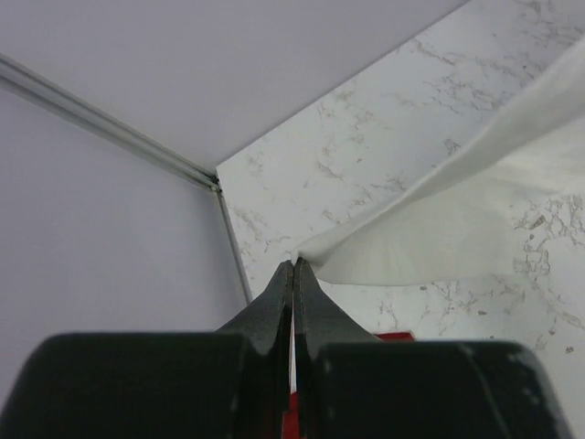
Find the real distance, not the image one, between the surface at 435,333 and the surface at 364,135. Answer: about 0.359 m
What's the depth to the surface at 364,135? Answer: about 0.660 m
What's the camera depth reading for the surface at 113,299? Answer: about 0.478 m
What depth would a depth sensor at the camera report for the surface at 15,293? Answer: about 0.377 m
So how far away from us is the surface at 550,311 in this picture? Answer: about 0.467 m
Checking: how far is the surface at 165,254 from my camera right now? Answer: about 0.606 m
If I'm looking through this camera, how far away is the surface at 510,74? Answer: about 0.569 m
If I'm looking through this camera, how far away is the surface at 435,333? Answer: about 0.523 m
